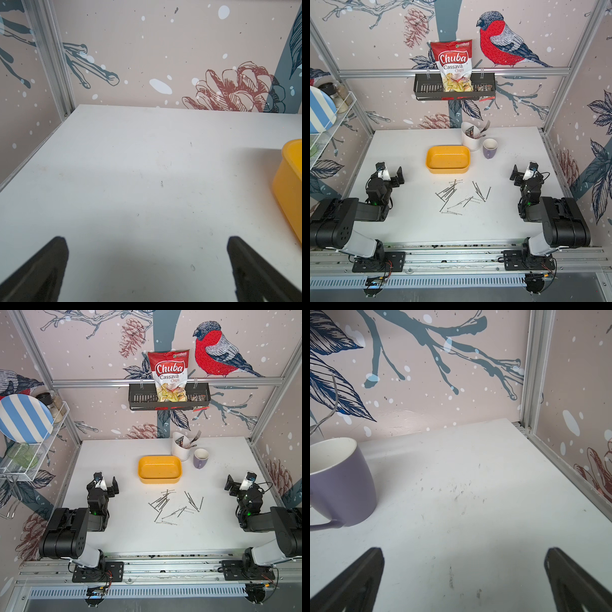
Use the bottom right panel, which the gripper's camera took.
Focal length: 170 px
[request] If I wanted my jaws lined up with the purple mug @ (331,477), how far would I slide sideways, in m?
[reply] 0.158 metres left
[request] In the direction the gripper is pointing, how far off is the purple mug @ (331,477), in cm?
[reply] 10.6 centimetres
